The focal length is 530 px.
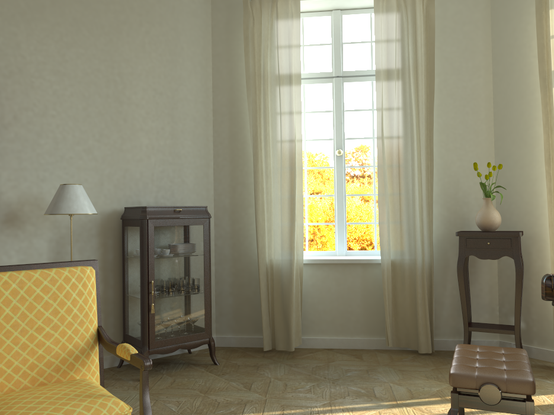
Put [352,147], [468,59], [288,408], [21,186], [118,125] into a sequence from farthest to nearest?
[352,147]
[468,59]
[118,125]
[21,186]
[288,408]

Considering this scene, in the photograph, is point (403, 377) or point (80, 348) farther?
point (403, 377)

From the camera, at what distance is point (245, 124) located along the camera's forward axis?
17.1ft

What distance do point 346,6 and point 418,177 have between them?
192 centimetres

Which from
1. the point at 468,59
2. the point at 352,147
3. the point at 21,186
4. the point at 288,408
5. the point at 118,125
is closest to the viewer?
the point at 288,408

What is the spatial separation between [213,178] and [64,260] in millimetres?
1611

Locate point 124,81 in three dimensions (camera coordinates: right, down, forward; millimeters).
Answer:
(-1370, -1131, 4678)

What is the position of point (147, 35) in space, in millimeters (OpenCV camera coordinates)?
(-1194, -1594, 4824)

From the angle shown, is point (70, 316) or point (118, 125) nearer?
point (70, 316)

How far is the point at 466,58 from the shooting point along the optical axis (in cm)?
496

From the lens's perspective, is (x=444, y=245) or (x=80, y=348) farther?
(x=444, y=245)

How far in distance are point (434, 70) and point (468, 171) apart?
1.00 m

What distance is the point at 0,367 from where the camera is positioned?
2.28 meters

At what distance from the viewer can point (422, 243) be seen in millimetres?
4799

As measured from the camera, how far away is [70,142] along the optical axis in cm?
438

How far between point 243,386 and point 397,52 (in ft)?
10.7

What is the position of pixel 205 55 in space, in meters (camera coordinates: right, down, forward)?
(-0.71, -1.51, 5.20)

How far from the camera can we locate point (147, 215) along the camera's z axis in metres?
4.21

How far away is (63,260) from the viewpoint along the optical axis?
14.2ft

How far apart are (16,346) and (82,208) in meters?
1.64

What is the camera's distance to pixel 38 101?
13.9ft

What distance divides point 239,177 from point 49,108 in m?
1.83

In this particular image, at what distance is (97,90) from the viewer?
4528 mm
